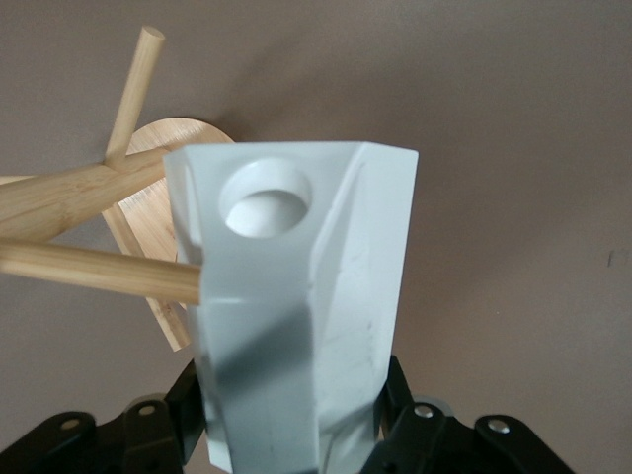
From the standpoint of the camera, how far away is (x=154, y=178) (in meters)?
0.272

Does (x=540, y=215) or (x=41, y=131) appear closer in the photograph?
(x=41, y=131)

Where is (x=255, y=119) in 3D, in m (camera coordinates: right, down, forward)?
(-0.057, -0.109, 0.343)

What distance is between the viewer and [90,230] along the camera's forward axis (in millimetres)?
350

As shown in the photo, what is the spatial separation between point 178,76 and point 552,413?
1.936ft

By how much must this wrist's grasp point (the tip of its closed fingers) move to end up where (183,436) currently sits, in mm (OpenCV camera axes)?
(-33, 0, -44)

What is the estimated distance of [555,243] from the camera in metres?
0.425

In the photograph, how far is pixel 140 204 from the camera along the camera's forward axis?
34.0cm

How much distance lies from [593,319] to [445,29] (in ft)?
1.256

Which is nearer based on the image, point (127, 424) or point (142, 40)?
point (127, 424)

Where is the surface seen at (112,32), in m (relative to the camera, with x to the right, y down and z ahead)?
(-0.168, -0.170, 0.307)

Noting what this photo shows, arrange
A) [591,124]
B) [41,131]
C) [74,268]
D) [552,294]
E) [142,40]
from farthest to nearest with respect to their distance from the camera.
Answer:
[552,294] → [591,124] → [41,131] → [142,40] → [74,268]

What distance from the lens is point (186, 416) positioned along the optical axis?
12.3 cm

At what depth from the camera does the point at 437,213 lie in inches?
15.54

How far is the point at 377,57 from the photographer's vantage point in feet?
1.124

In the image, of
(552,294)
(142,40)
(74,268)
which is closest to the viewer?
(74,268)

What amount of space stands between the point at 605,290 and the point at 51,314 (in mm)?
608

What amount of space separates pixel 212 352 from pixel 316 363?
0.029 meters

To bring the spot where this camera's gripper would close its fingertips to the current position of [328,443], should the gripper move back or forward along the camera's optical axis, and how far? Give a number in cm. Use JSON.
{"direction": "back", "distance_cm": 3.6}

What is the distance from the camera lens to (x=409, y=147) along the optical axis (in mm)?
370

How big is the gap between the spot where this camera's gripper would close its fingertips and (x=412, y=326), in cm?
29.1

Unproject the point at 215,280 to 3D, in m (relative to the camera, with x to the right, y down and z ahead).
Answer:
(-0.025, 0.010, 0.093)

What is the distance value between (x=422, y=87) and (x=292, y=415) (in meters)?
0.328

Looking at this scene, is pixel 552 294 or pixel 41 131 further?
pixel 552 294

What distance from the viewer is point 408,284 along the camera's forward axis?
413 millimetres

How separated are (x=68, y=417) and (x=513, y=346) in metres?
0.472

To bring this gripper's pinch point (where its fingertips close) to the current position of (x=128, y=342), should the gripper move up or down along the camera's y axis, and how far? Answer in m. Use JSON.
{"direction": "down", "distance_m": 0.040}
